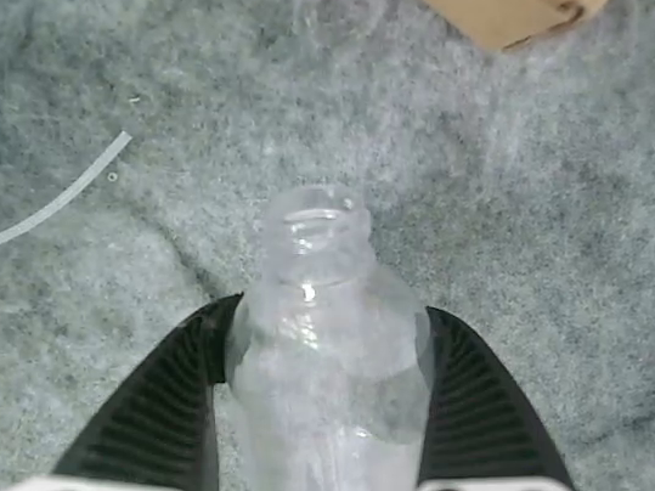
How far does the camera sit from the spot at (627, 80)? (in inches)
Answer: 6.4 inches
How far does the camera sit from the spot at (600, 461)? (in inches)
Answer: 7.5 inches
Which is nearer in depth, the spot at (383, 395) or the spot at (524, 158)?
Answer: the spot at (383, 395)
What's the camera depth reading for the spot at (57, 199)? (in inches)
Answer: 6.6 inches
